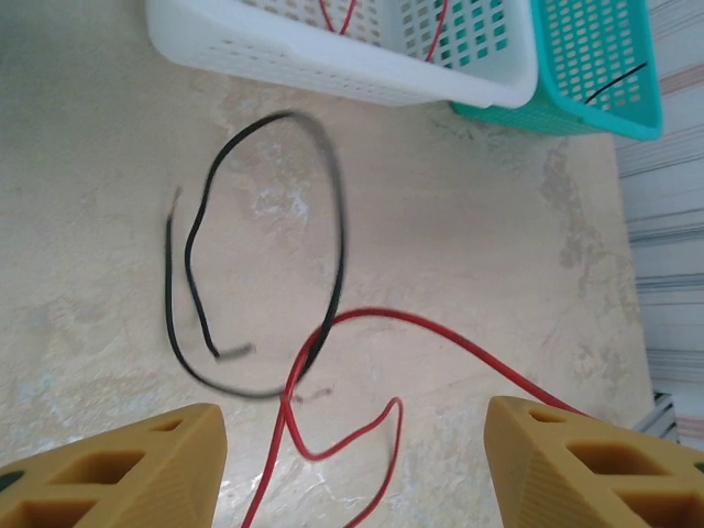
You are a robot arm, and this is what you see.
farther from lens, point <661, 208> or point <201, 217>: point <661, 208>
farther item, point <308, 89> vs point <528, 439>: point <308, 89>
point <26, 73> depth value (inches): 8.0
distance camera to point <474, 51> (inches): 12.3
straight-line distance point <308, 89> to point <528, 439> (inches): 11.2
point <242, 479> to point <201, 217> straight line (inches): 6.0
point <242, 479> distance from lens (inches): 9.7
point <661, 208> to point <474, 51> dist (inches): 21.0
